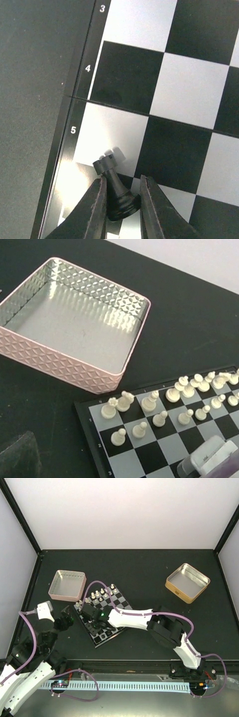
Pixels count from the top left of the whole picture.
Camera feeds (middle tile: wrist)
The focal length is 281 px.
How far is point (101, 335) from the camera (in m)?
0.43
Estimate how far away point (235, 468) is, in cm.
17.4
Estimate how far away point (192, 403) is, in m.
0.39
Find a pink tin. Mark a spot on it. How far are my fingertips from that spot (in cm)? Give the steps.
Where the fingertips would meet: pixel (155, 452), depth ~ 9.6 cm
Pink tin: pixel (68, 325), depth ~ 41.7 cm
Ahead = object depth - fingertip depth = 41.7 - 9.6 = 32.1 cm
Right of the fingertips ~ -12.8 cm
Down from the fingertips ~ -7.8 cm
Distance = sqrt(ahead**2 + right**2 + down**2) = sqrt(32.1**2 + (-12.8)**2 + (-7.8)**2) = 35.4 cm
